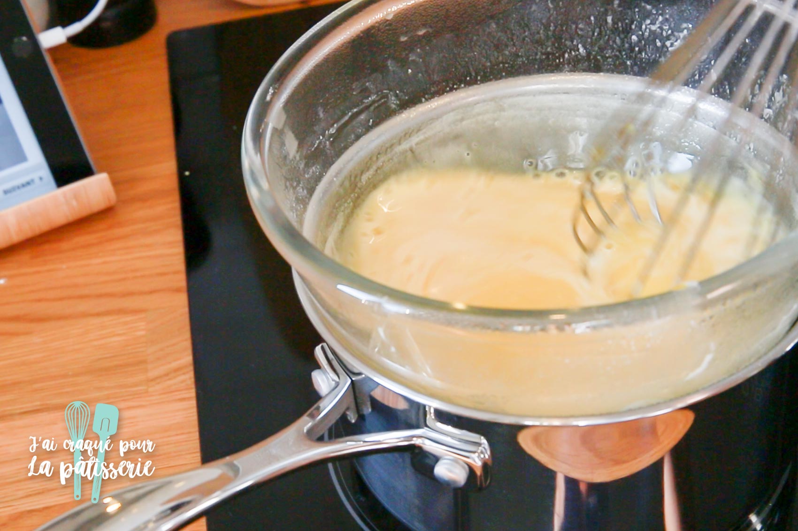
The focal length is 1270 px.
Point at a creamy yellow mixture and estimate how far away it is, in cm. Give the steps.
Location: (538, 239)
Opposite edges: (330, 242), (768, 236)
Apparent size = √((768 - 330)² + (242 - 236)²) = 438 px
Actual size ≈ 16.0 cm
Depth = focal length × actual size / apparent size = 1270 × 16.0 / 438 = 46.4 cm
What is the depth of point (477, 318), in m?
0.363
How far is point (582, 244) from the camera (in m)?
0.454
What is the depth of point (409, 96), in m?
0.512
